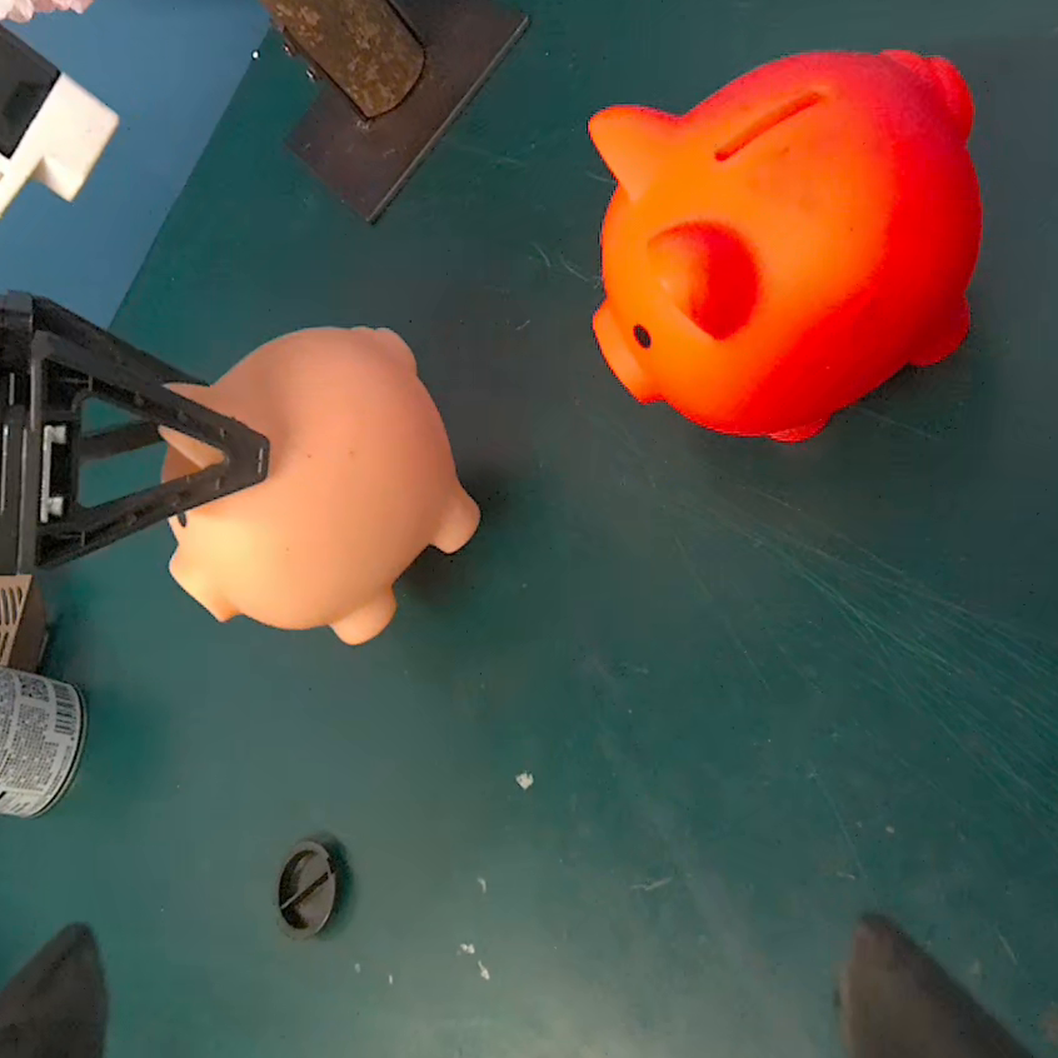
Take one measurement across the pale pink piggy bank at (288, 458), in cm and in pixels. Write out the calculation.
Physical size ≈ 11.8 cm
Edges: (244, 358), (369, 638)
Size in the image = sqrt((369 - 244)^2 + (638 - 358)^2) = 307 px
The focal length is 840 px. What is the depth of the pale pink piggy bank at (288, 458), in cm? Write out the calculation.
Depth = focal length * physical size / size in the image = 840 * 11.8 / 307 = 32.3 cm
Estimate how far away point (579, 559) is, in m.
0.35
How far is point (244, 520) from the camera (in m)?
0.31
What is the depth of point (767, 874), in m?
0.27
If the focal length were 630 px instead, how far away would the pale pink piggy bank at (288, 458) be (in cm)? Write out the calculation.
Depth = focal length * physical size / size in the image = 630 * 11.8 / 307 = 24.2 cm
